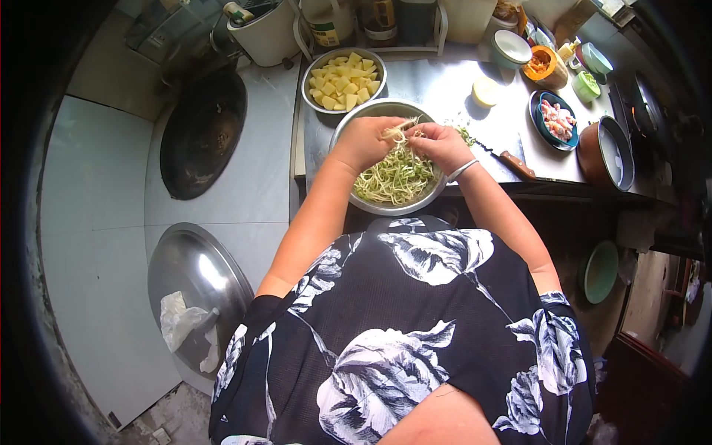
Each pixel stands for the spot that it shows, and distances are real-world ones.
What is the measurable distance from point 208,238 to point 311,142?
0.40 m

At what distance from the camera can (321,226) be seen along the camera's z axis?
0.963 feet

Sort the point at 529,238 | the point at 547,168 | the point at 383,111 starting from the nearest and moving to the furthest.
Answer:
the point at 529,238, the point at 383,111, the point at 547,168

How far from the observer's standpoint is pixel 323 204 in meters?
0.30

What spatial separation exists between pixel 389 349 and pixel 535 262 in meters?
0.26

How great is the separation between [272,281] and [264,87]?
57.1 centimetres

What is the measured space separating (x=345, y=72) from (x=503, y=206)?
472 mm

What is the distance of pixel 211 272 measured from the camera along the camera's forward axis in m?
0.54

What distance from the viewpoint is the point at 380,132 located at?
0.31m

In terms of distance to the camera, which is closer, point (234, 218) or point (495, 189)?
point (495, 189)

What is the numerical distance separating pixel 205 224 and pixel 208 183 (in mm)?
123

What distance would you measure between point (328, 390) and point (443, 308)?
118mm

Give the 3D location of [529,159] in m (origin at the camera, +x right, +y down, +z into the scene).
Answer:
(0.430, -0.192, 0.499)

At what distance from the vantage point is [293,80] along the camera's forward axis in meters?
0.51

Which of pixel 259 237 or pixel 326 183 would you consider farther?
pixel 259 237

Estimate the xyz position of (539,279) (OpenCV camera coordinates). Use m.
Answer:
(0.236, 0.070, 0.257)

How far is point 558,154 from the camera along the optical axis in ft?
1.61

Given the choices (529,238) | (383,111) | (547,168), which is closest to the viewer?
(529,238)

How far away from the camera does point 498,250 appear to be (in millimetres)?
242

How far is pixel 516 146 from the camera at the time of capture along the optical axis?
499 millimetres

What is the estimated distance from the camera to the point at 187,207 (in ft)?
1.81

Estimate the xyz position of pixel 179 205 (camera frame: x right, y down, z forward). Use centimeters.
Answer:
(-64.8, -8.0, 55.5)
